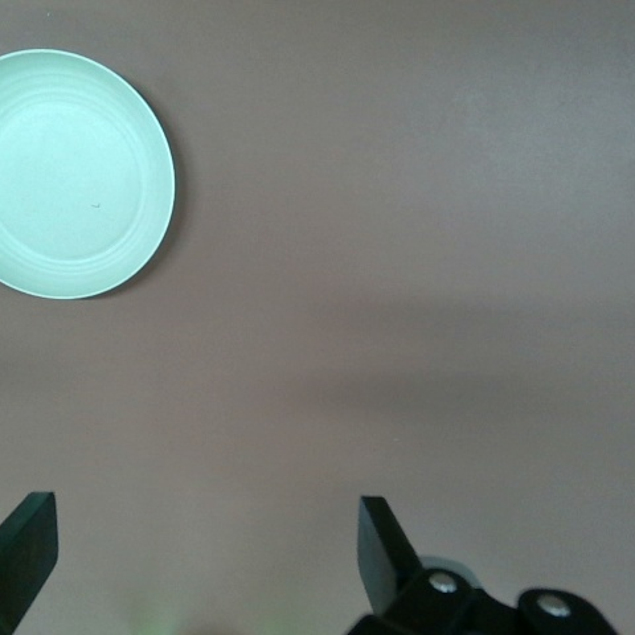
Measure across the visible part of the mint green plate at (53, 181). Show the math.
True size ≈ 22.6 cm
Opposite edges: (52, 50), (52, 296)
Size in the image = 296 − 50 = 246 px
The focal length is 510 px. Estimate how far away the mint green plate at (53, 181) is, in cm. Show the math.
Distance from the camera = focal length × true size / size in the image = 510 × 22.6 / 246 = 46.9 cm
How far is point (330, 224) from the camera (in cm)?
51.6
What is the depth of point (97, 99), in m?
0.475
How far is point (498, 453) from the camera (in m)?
0.587
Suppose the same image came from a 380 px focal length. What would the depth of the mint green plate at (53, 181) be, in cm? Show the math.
Distance from the camera = focal length × true size / size in the image = 380 × 22.6 / 246 = 34.9 cm
